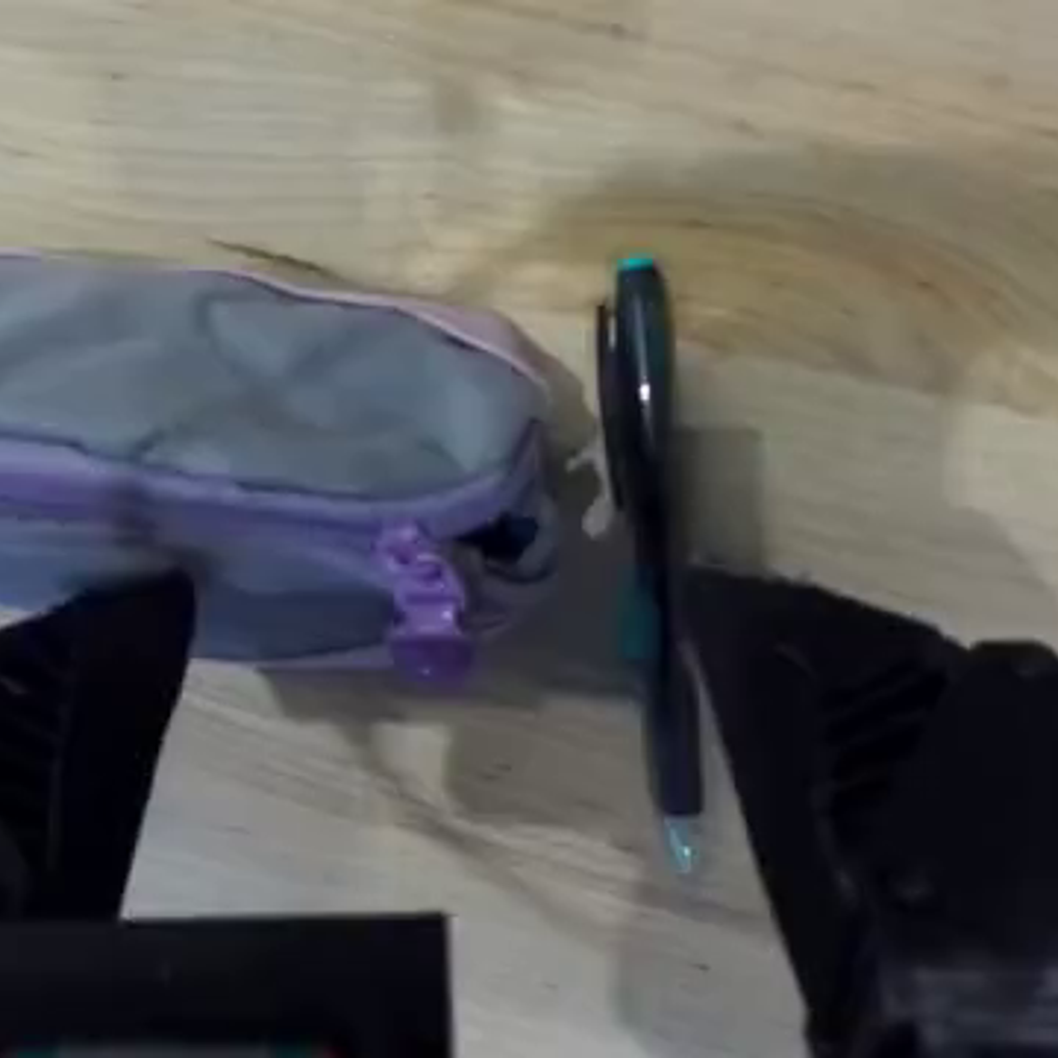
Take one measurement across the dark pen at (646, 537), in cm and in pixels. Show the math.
Actual size ≈ 14.1 cm
Opposite edges: (628, 259), (668, 849)
Size in pixels = sqrt((668 - 628)^2 + (849 - 259)^2) = 591 px
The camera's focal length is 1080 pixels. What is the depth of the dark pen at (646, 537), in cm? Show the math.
Distance = focal length * actual size / size in pixels = 1080 * 14.1 / 591 = 25.8 cm
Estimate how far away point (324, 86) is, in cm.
25.0
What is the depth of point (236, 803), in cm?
28.5
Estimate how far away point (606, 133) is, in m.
0.240
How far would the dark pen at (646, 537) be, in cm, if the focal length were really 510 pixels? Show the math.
Distance = focal length * actual size / size in pixels = 510 * 14.1 / 591 = 12.2 cm
